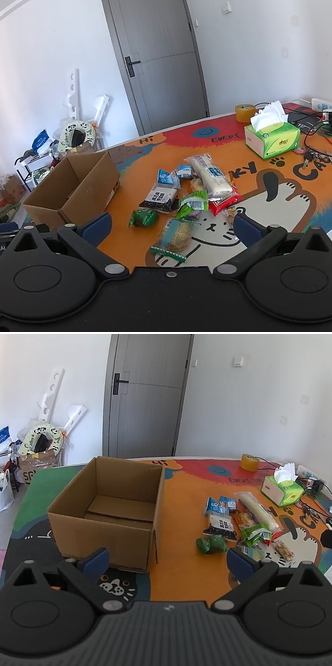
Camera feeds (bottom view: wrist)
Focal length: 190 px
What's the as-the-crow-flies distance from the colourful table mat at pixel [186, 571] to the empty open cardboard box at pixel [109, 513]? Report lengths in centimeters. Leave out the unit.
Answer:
19.5
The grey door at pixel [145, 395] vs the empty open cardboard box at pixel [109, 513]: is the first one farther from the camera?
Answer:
yes
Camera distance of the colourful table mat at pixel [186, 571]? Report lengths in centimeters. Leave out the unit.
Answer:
29.7
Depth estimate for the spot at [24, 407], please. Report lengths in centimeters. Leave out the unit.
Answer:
130.4
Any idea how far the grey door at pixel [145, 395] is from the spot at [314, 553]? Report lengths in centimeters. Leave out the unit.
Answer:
195.8
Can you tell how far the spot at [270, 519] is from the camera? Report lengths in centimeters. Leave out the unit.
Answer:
36.7
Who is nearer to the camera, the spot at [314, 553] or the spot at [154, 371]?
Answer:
spot at [314, 553]
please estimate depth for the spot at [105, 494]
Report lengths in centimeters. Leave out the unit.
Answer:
42.7
